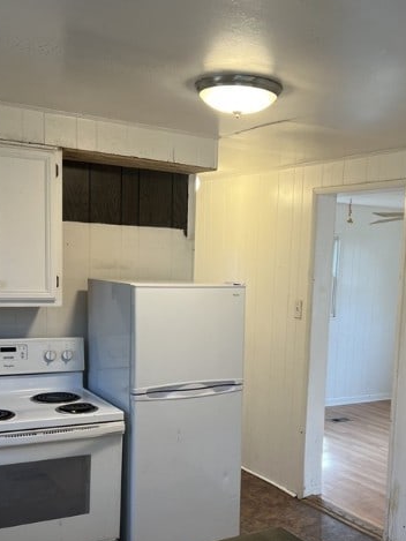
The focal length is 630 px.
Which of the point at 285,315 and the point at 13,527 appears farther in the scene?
the point at 285,315

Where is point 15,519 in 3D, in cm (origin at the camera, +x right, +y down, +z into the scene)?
(-75, 100, 252)

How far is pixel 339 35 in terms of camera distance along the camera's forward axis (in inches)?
70.6

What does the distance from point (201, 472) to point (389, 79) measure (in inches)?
73.8

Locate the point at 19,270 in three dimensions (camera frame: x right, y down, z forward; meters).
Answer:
(-0.81, 0.01, 2.90)

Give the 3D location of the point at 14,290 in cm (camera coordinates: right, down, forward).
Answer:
(-83, 9, 289)

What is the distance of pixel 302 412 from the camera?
407 centimetres

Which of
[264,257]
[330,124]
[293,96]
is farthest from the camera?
[264,257]

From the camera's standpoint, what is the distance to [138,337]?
9.06ft

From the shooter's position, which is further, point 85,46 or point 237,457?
point 237,457

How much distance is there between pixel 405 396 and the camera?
10.8 feet

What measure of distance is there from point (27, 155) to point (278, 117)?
1119 millimetres

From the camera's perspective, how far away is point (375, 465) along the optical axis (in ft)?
15.6

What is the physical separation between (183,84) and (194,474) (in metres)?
1.70

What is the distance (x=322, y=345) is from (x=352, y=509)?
42.3 inches

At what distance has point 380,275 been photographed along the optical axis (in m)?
7.02

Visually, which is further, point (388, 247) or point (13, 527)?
point (388, 247)

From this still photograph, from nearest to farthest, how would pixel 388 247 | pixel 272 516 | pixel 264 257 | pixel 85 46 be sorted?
pixel 85 46, pixel 272 516, pixel 264 257, pixel 388 247

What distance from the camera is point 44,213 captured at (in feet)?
9.68

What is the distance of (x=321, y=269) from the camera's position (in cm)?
408

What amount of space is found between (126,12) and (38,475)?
1.80 metres

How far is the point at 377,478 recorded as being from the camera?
176 inches

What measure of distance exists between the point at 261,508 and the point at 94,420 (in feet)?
5.66
